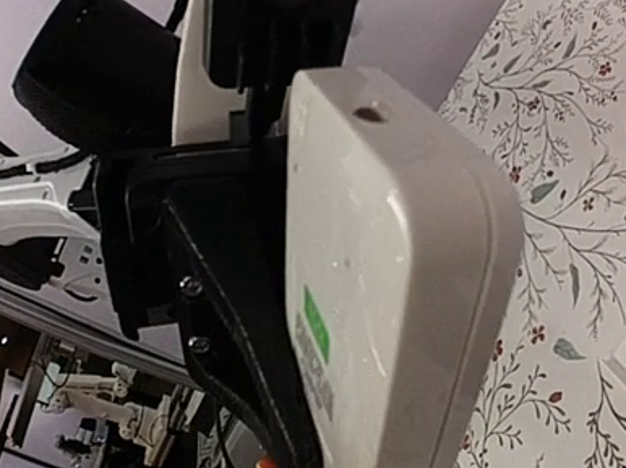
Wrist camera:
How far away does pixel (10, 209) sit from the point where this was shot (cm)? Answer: 35.3 centimeters
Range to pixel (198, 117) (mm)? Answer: 161 millimeters
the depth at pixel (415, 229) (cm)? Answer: 5.5 centimeters
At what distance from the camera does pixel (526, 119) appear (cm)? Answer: 48.9 centimeters
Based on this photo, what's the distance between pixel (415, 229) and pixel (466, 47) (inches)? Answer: 28.0 inches
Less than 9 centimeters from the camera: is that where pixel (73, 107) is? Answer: no
